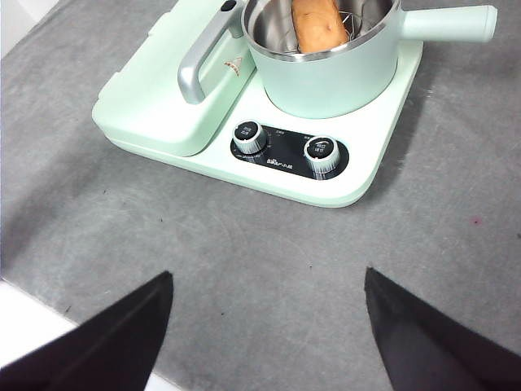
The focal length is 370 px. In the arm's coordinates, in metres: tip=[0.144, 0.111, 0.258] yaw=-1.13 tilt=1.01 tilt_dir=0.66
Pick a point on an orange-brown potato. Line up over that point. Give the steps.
Orange-brown potato: pixel (319, 24)
Where the gripper would land: (357, 384)
Offset right in the image ≈ 0.019 m, ignoring height (the point only appears left of the landing spot because of the viewpoint)
Offset up in the image ≈ 0.293 m
Image right, in the arm's axes = (cos(yaw), sin(yaw)) = (cos(-1.13), sin(-1.13)) = (0.427, -0.904)
Image up, in the arm's axes = (-sin(yaw), cos(yaw)) = (0.904, 0.427)
Move = offset right · image right + offset up · image up = 0.019 · (0.427, -0.904) + 0.293 · (0.904, 0.427) = (0.273, 0.108) m
New position = tip + move = (0.144, 0.111) + (0.273, 0.108) = (0.417, 0.219) m
Distance to move = √(0.273² + 0.108²) = 0.294 m
Lined up before moving (within 0.02 m)? 0.294 ≥ 0.02, so no
